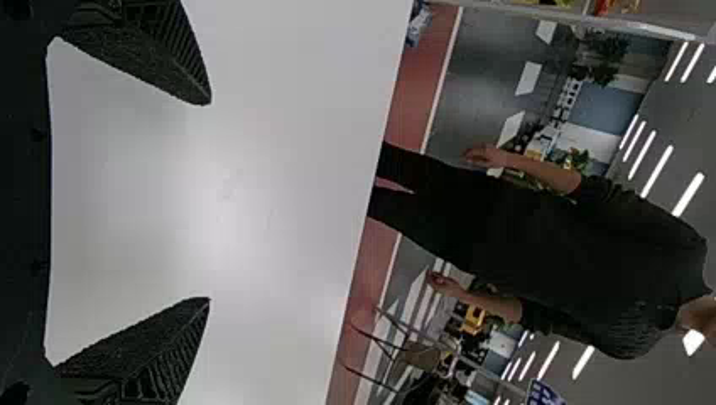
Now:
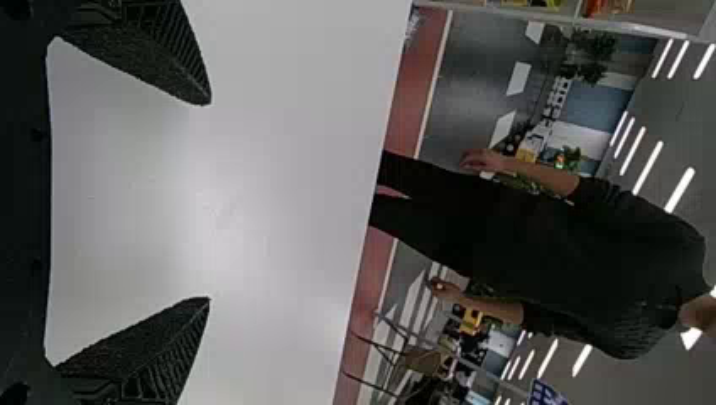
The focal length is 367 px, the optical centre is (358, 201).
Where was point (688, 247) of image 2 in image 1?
[688, 247]
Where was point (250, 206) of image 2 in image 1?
[252, 182]
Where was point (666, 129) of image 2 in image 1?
[677, 133]
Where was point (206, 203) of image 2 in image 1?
[211, 175]
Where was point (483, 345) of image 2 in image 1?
[484, 345]
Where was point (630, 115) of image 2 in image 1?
[641, 119]
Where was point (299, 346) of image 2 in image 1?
[297, 324]
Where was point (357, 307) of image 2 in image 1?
[357, 301]
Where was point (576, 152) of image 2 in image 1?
[584, 154]
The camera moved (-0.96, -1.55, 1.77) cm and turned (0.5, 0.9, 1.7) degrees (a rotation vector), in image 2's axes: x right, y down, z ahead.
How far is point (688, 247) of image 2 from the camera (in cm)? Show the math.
Match in image 1: (688, 247)
Lens distortion: small
With the camera's turn undone = (688, 247) rotated by (-0.5, -0.9, -1.7) degrees = (679, 240)
Disparity in x = 679 - 688 = -9 px, too small to triangulate
Estimated depth ~ 96.0 cm
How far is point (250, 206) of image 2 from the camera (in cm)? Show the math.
Match in image 1: (252, 182)
Lens distortion: small
With the camera's turn undone = (252, 182) rotated by (-0.5, -0.9, -1.7) degrees = (245, 188)
Disparity in y = 188 - 206 = -18 px
Pixels from centre = 188 - 201 = -13 px
Depth = (focal length * move down - pixels from centre * move ahead) / disparity = (367 * (-1.55) - (-13) * 1.77) / (-18) = (-568.85 - (-23.01)) / (-18) = -545.84 / (-18) = 30.3 cm
